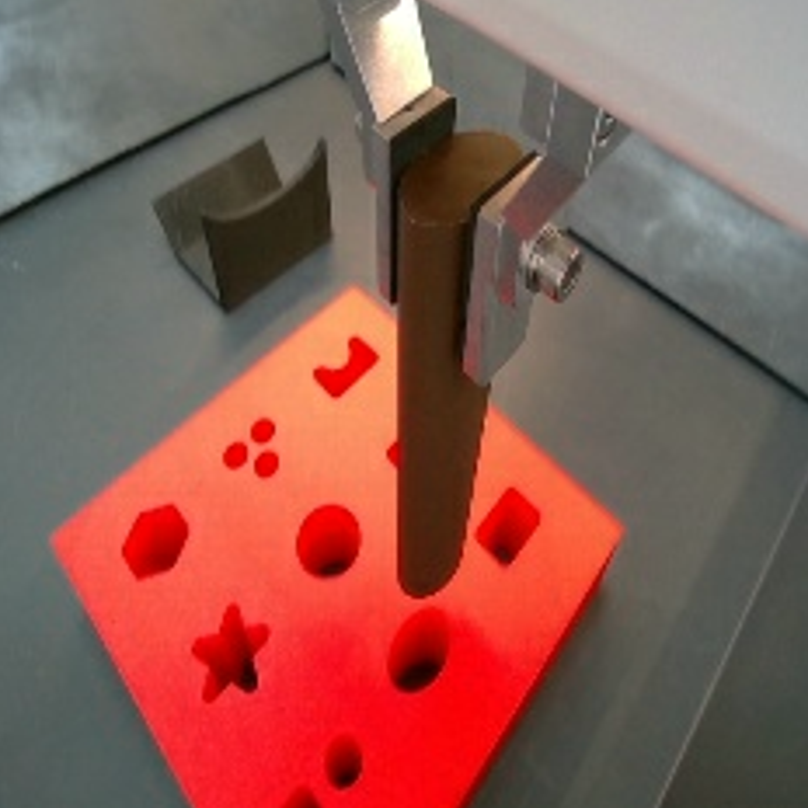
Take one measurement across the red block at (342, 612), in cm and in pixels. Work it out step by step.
True size ≈ 22.4 cm
Opposite edges: (170, 440), (488, 758)
Apparent size = sqrt((488 - 170)^2 + (758 - 440)^2) = 450 px
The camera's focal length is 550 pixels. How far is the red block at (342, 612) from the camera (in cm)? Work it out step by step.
Depth = focal length * true size / apparent size = 550 * 22.4 / 450 = 27.4 cm
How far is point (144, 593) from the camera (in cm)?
28.0
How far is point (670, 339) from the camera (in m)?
0.46
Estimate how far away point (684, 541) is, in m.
0.36
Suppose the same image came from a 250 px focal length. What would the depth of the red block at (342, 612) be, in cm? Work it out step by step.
Depth = focal length * true size / apparent size = 250 * 22.4 / 450 = 12.4 cm
